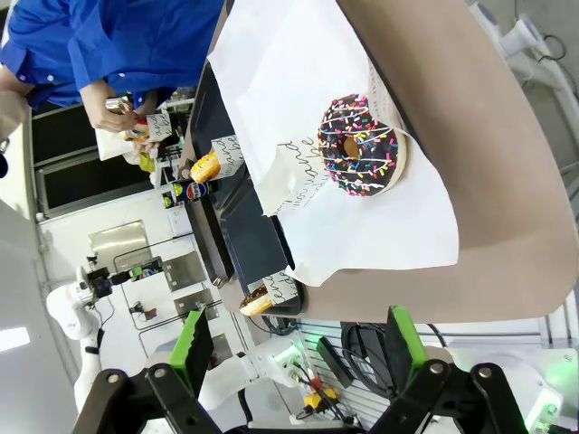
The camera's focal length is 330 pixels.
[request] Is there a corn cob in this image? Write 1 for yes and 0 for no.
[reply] 0
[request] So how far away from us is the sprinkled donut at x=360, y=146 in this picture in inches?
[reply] 10.7 in.
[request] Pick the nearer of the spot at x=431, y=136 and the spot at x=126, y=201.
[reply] The spot at x=431, y=136.
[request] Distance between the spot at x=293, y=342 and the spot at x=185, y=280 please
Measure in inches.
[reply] 101.5 in.
